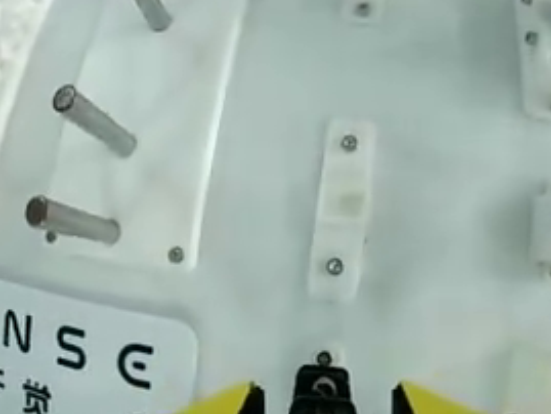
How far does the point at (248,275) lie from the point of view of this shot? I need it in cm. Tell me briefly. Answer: Close to 13.9 cm.
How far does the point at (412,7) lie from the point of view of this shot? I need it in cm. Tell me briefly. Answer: Close to 15.0 cm.
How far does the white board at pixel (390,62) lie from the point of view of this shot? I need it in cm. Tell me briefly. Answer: Close to 14.6 cm.
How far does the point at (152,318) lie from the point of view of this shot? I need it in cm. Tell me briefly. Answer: Close to 13.8 cm.
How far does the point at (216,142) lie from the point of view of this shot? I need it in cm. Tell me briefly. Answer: Close to 14.8 cm.
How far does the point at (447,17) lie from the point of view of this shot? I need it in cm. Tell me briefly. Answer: Close to 14.8 cm.
